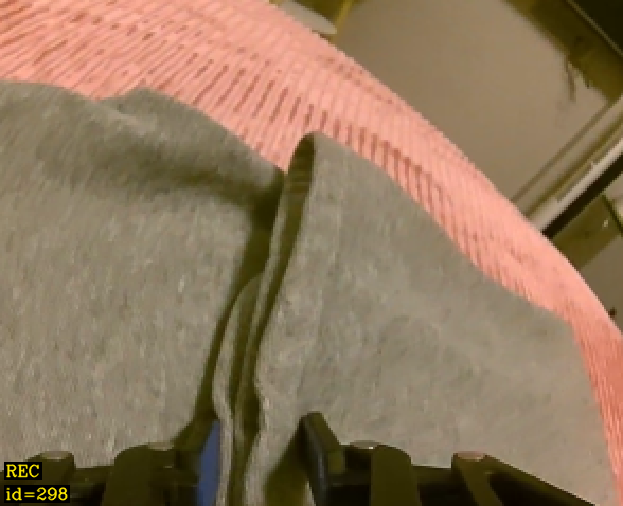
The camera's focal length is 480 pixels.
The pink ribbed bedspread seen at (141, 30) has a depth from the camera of 319 millimetres.
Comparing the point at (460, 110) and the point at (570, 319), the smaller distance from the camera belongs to the point at (570, 319).
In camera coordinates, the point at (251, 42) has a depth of 413 millimetres.
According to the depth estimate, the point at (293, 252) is 169 millimetres from the camera.
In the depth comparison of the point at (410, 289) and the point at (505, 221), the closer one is the point at (410, 289).
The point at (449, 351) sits 206 millimetres from the camera.
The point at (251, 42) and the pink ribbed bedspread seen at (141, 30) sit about 120 millimetres from each other.
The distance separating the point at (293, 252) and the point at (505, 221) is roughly 399 millimetres.
